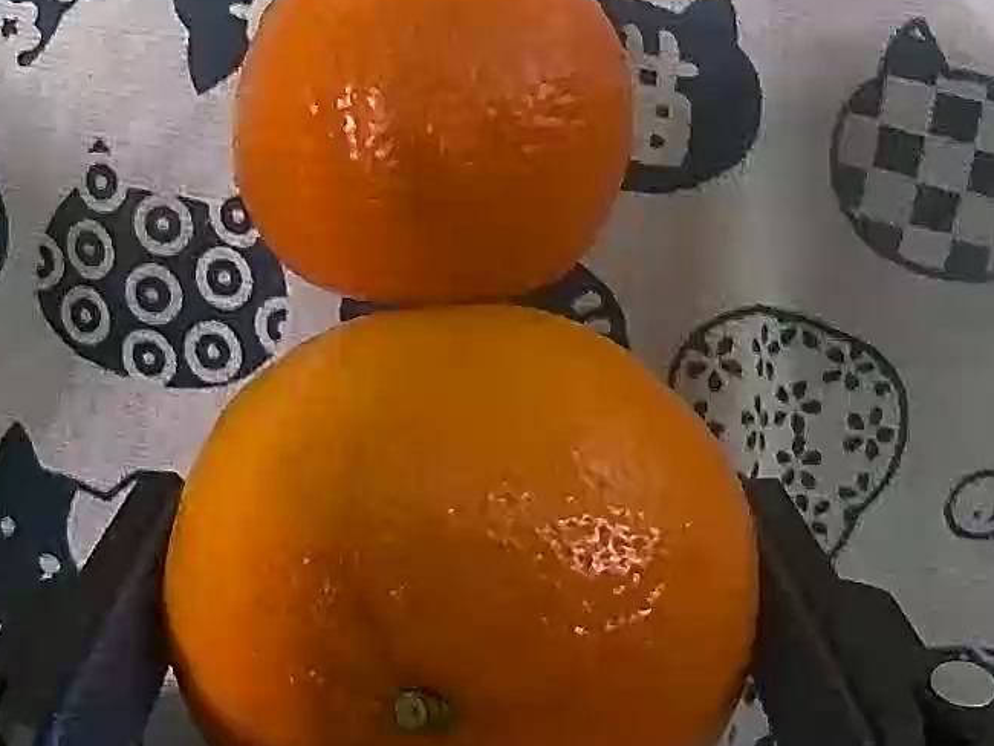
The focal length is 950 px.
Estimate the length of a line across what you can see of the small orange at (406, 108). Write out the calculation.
Actual span ~ 4.4 cm
Edge pixels: (236, 108), (630, 108)
Span in the image = 630 - 236 = 394 px
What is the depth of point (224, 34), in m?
0.13
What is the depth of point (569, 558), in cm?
8.0
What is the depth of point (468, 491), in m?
0.08
